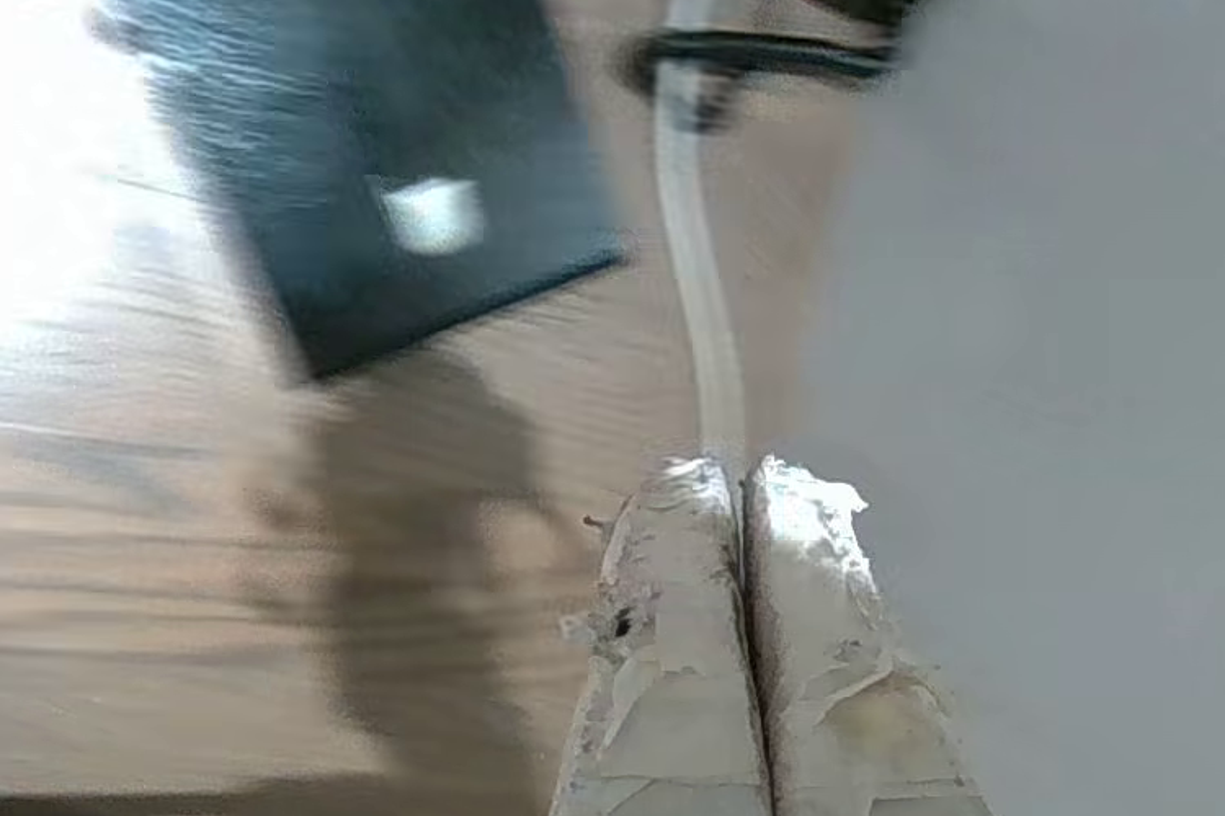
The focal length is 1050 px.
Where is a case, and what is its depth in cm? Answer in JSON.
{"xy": [381, 146], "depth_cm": 42.7}
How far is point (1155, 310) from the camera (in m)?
0.470
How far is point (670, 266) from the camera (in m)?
0.650
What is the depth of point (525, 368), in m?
0.632
